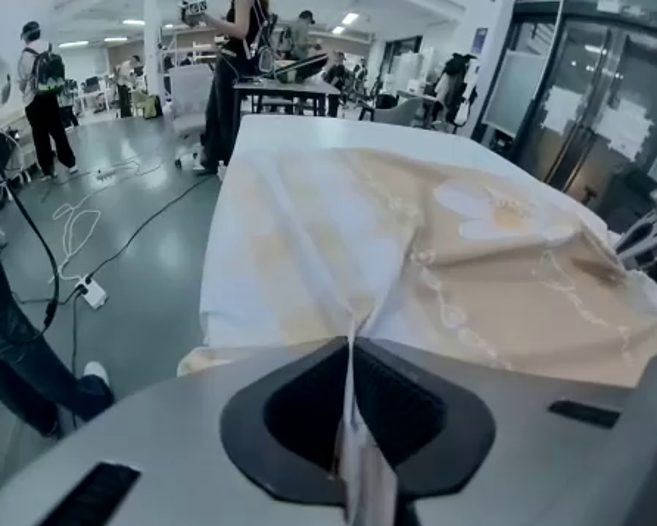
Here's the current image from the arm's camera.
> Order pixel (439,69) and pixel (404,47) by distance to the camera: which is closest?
Pixel (439,69)
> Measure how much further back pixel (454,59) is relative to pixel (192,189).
0.68 meters
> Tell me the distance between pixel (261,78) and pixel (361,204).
1.51 meters
